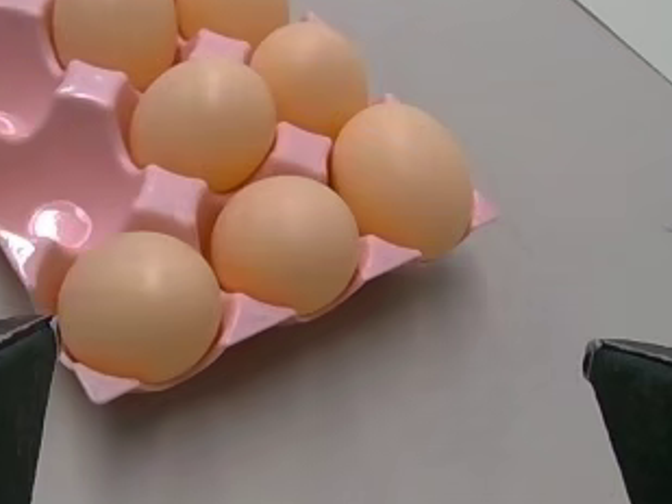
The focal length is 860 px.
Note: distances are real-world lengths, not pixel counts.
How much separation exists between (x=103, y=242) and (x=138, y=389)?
0.124 feet

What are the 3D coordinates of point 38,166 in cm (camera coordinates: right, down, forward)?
(-8.5, -2.4, 24.0)

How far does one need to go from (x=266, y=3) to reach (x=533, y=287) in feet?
0.419

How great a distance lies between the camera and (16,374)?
0.274 ft

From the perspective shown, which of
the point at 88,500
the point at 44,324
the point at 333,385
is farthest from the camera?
the point at 333,385

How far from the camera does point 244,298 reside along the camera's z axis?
0.219 metres

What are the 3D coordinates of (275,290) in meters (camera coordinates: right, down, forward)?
(-0.016, 0.010, 0.222)

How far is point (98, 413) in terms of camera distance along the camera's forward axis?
0.711 ft

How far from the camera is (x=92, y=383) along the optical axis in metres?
0.199

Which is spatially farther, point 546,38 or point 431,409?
point 546,38

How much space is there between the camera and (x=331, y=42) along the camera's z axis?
0.881 feet

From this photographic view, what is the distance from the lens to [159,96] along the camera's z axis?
244mm

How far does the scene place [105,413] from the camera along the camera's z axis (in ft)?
0.713

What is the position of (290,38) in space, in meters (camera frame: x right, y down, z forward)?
(-0.014, -0.066, 0.270)

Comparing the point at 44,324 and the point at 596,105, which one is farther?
the point at 596,105

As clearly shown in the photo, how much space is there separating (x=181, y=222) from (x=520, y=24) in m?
0.227

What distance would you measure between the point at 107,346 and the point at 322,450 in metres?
0.063

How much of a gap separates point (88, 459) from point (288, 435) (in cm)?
5.2

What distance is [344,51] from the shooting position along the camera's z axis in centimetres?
27.0

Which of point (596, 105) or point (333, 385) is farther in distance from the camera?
point (596, 105)

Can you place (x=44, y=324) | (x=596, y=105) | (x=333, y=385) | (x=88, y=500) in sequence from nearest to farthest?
(x=44, y=324)
(x=88, y=500)
(x=333, y=385)
(x=596, y=105)

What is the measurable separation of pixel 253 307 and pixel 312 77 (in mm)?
81

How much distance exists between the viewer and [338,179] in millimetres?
253
